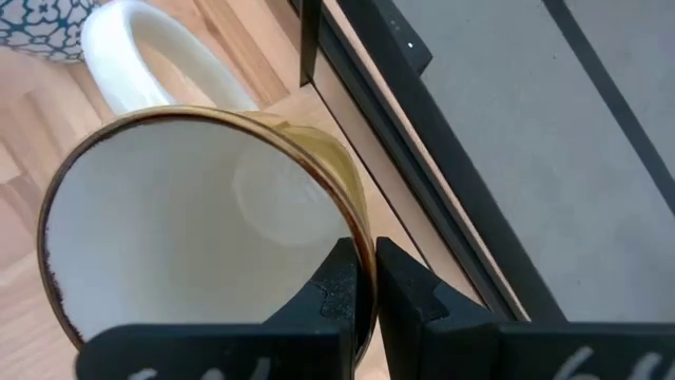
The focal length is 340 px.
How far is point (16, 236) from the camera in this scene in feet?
0.870

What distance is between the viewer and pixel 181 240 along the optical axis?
0.128 m

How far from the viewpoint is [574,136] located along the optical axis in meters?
1.245

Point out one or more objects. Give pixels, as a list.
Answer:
- handle (159, 63)

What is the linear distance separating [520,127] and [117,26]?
4.449 feet

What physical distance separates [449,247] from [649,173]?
58.39 inches

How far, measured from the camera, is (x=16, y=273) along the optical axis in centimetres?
22.6

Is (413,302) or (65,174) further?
(65,174)

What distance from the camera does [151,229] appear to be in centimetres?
12.0

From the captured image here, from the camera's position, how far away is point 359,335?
8.4 cm

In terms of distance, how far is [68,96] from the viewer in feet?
0.892

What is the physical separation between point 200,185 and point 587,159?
1.495m

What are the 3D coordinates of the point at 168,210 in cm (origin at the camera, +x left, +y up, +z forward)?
(5.9, -0.7, 12.3)

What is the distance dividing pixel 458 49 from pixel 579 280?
0.941 metres

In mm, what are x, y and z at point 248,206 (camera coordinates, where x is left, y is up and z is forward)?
(35, -6, 141)

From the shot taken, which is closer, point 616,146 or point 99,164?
point 99,164

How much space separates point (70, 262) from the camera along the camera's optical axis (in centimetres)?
10.1

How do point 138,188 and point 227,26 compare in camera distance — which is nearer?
point 138,188
